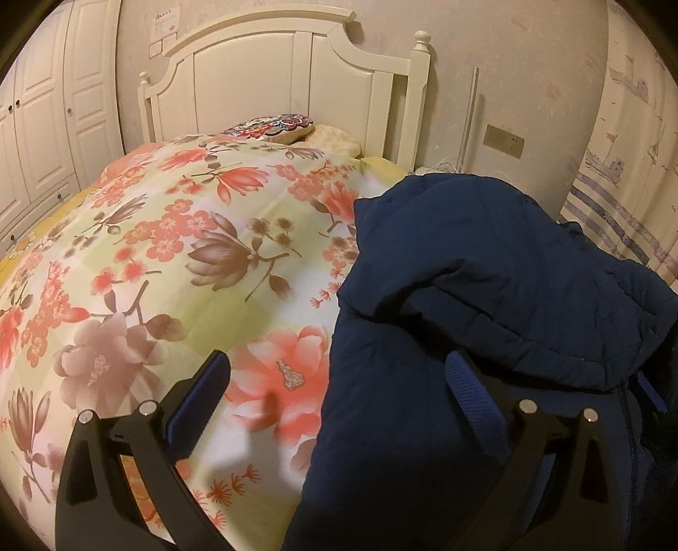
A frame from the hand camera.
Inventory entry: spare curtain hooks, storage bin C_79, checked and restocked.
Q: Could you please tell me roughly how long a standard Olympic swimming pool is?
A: A standard Olympic swimming pool is 50 metres long.
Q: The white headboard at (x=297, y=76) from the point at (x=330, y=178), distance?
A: Approximately 0.844 metres
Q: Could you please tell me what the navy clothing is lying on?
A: The bed
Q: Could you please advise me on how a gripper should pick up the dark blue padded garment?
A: Pinch a thick fold of the fabric firmly and lift slowly so that it doesn't slip or snag.
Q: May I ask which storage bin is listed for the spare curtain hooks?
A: Bin C_79
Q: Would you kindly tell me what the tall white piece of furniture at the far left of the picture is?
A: A wardrobe
